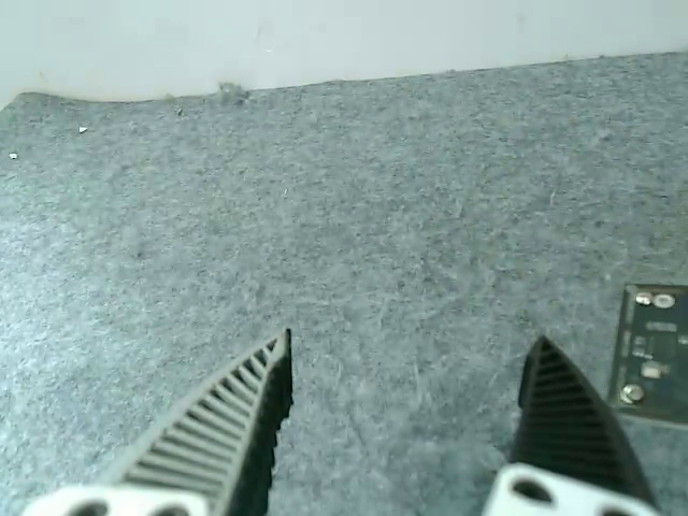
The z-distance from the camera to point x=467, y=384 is 22 cm.
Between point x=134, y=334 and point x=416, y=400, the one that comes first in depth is point x=416, y=400.
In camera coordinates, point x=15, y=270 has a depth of 31 cm.
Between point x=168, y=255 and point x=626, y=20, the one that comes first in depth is point x=168, y=255.
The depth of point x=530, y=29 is 37 cm.
